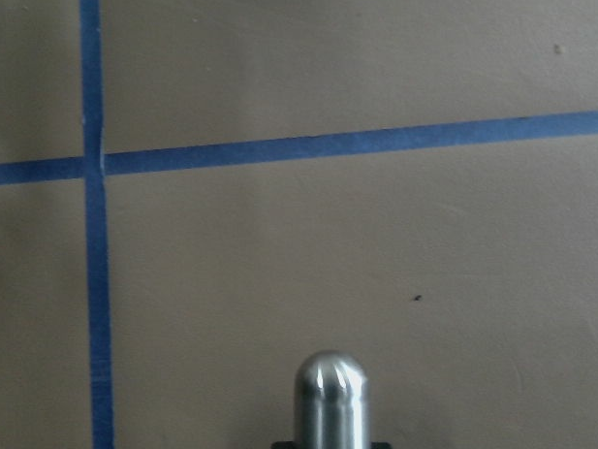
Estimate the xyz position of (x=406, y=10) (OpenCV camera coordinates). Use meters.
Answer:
(0.046, -0.092, 0.194)

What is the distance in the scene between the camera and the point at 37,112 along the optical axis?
0.207 m

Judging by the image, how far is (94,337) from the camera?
19.4cm

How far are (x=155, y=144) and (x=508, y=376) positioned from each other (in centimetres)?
17.5

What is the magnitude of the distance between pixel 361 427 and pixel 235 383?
54mm

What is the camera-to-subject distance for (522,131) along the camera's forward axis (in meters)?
0.183

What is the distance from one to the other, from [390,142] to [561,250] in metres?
0.080

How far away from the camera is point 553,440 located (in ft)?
0.558

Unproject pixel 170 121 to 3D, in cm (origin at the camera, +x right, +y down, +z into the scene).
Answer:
(-5.7, -4.5, 20.0)

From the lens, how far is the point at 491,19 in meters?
0.189

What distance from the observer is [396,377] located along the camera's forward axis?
178 mm

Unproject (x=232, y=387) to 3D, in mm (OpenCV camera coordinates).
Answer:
(-27, 67, 185)

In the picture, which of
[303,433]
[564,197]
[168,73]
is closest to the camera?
[303,433]

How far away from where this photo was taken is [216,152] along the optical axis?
7.73 inches

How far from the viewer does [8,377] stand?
196 mm

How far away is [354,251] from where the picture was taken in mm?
185

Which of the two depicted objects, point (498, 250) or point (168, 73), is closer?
point (498, 250)

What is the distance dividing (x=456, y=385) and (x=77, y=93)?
0.676ft

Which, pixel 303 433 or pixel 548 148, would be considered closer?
pixel 303 433

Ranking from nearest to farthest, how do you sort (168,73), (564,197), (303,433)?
1. (303,433)
2. (564,197)
3. (168,73)

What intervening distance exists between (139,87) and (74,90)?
3.1 centimetres

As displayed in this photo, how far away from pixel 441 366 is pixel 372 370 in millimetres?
27

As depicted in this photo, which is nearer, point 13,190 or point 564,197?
point 564,197
